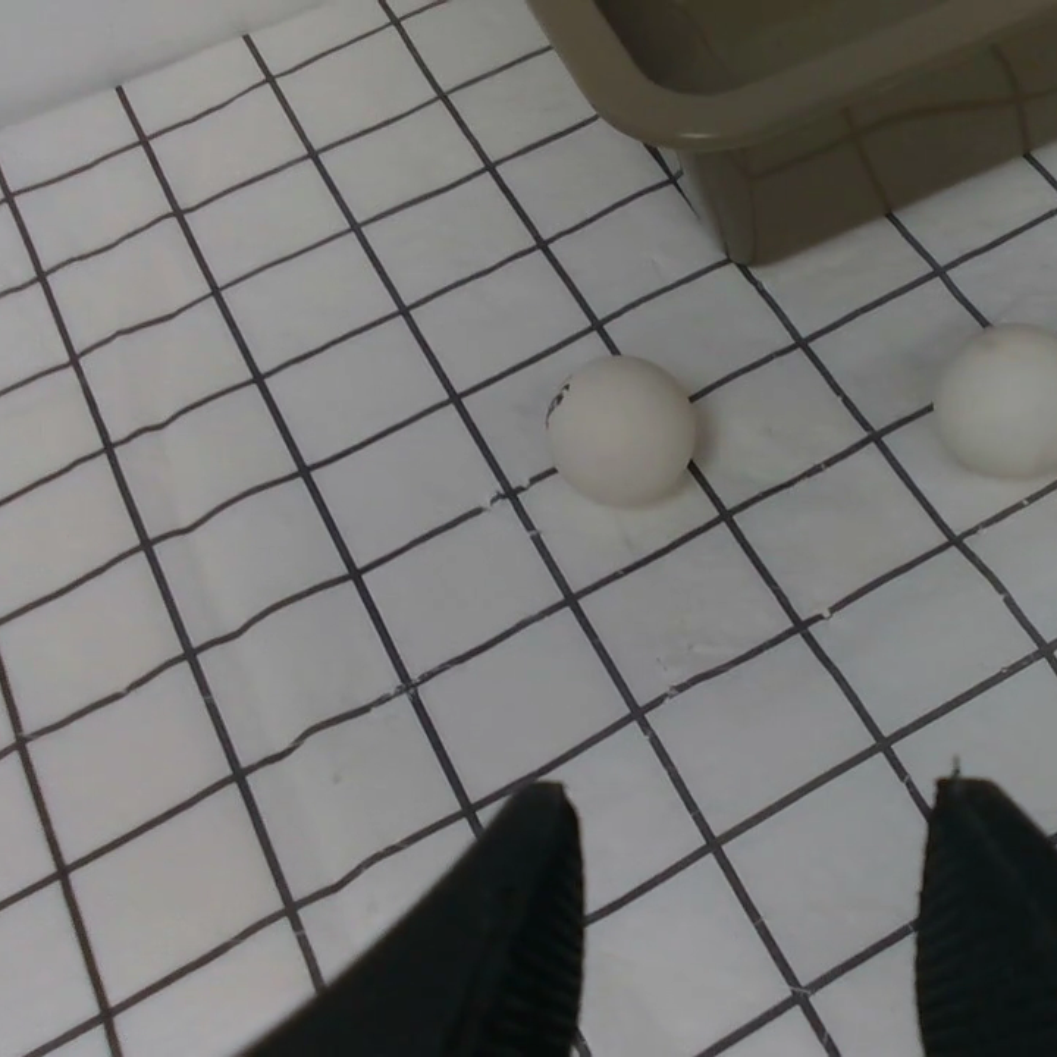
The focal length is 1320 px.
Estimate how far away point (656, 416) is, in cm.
34.1
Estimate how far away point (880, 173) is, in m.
0.379
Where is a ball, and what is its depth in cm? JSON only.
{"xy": [1012, 391], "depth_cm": 33.4}
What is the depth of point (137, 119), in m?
0.456
